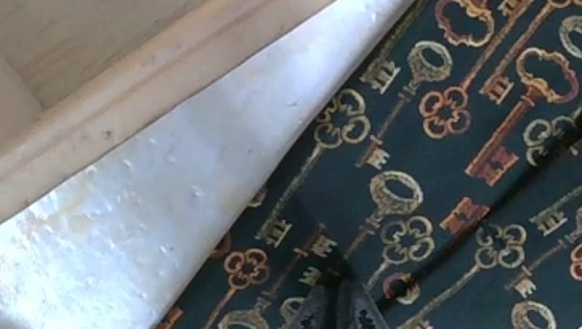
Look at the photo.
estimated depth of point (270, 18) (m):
0.083
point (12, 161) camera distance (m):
0.089
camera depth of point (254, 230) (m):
0.144
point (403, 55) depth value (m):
0.131
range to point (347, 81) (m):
0.135
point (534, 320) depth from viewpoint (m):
0.146
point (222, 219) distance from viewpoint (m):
0.144
